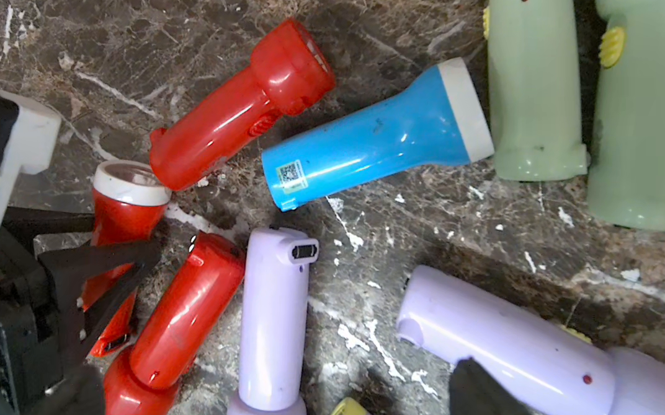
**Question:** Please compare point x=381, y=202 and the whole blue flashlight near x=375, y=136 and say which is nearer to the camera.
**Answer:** That's the whole blue flashlight near x=375, y=136.

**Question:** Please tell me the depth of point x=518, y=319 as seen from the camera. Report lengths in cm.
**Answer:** 21.1 cm.

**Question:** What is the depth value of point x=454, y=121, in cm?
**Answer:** 19.2 cm or so.

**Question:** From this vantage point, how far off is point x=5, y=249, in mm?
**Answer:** About 196 mm from the camera.

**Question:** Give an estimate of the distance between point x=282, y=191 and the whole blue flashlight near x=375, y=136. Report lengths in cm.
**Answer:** Around 5.9 cm.

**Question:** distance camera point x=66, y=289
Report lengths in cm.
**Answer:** About 20.3 cm from the camera.

